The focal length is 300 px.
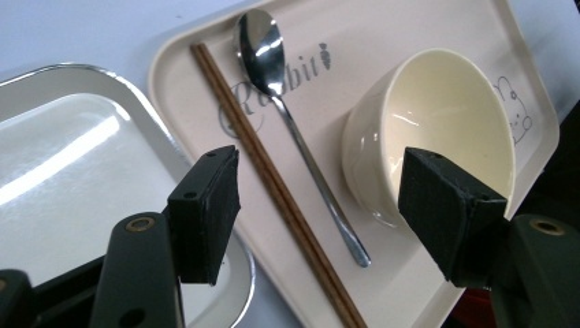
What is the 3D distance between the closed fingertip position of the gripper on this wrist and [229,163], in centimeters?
3.4

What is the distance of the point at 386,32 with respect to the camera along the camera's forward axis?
250 mm

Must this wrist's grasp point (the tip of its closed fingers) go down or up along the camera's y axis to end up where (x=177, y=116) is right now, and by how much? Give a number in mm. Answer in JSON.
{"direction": "up", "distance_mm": 28}

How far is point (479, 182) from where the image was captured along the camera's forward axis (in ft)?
0.26

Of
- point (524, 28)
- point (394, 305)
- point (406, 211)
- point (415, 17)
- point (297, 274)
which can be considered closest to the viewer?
point (406, 211)

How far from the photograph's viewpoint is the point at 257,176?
0.602 feet

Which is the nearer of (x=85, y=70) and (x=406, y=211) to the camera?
(x=406, y=211)

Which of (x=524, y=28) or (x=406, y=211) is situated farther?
(x=524, y=28)

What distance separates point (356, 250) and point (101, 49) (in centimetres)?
19.8

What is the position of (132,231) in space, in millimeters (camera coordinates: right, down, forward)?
(-36, 15, 67)

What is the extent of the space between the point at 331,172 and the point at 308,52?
0.286ft

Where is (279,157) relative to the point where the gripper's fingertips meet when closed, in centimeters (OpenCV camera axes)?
(-1.6, -0.6, 8.1)

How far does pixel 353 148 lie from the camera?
0.596 feet

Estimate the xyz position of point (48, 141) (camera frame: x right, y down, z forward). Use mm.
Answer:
(-116, -11, 141)

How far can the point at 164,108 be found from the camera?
0.534 feet

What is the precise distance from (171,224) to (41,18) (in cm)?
14.7

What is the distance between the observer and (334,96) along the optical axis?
21.8cm

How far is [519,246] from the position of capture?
0.202 feet

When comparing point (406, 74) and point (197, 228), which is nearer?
point (197, 228)

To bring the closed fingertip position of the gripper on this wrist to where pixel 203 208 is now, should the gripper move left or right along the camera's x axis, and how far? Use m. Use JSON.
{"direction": "left", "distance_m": 0.031}

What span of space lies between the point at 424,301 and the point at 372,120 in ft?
0.56

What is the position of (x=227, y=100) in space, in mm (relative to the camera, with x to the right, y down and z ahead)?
(-37, -38, 176)

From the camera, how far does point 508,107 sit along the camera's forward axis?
1.062 ft

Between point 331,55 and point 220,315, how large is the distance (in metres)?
0.19

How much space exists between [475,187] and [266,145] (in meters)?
0.13

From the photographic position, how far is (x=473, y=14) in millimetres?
313

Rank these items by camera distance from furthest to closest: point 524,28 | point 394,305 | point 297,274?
point 524,28 > point 394,305 > point 297,274
